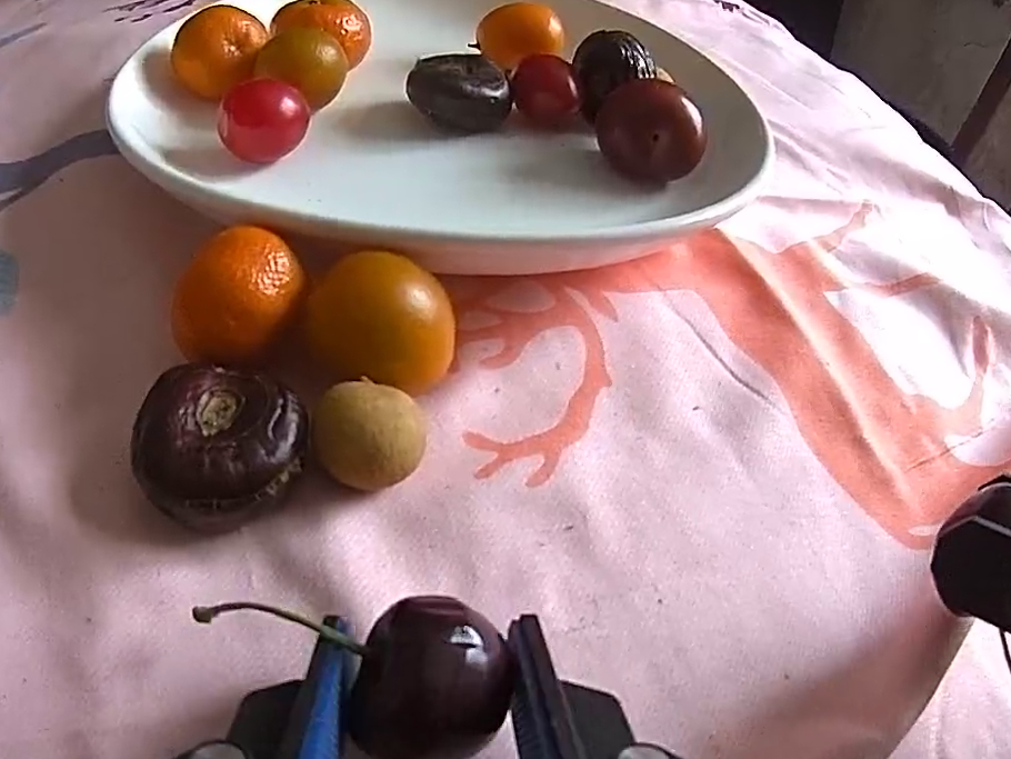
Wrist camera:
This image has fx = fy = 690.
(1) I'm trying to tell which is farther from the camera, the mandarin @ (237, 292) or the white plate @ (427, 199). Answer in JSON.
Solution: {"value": "white plate"}
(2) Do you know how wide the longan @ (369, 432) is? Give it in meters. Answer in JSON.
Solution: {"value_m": 0.025}
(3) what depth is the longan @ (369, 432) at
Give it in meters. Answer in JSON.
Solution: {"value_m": 0.144}
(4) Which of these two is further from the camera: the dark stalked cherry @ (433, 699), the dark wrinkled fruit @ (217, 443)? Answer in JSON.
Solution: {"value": "dark wrinkled fruit"}
